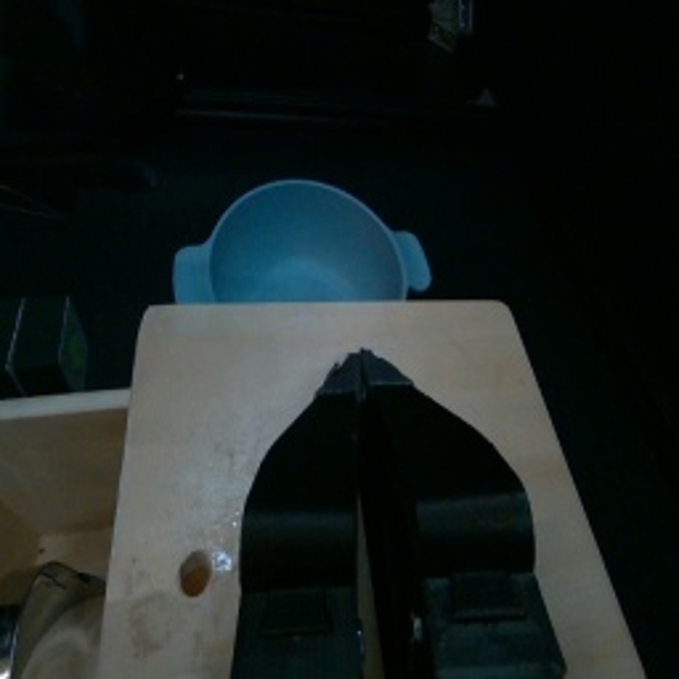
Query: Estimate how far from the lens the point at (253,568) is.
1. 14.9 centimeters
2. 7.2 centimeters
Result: 2.
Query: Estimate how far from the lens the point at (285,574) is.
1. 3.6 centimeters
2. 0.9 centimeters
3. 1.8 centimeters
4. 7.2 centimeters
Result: 4.
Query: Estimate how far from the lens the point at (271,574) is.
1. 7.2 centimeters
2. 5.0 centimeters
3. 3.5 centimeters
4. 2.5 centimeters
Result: 1.
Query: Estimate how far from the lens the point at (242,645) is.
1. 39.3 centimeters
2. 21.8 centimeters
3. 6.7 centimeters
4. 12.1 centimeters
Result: 3.
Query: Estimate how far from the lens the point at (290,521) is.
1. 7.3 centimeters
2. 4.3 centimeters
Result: 1.
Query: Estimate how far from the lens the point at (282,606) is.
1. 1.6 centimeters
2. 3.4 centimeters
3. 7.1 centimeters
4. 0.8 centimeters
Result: 3.
